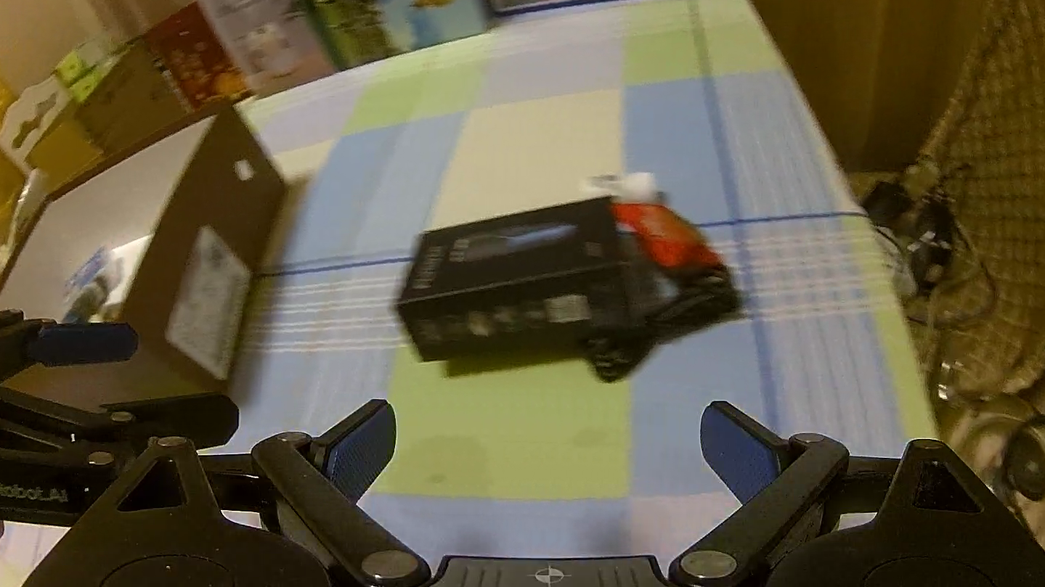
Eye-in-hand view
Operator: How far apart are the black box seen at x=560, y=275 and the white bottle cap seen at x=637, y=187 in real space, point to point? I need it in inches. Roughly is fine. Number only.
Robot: 4
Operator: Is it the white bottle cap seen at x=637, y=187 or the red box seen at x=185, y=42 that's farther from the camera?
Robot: red box
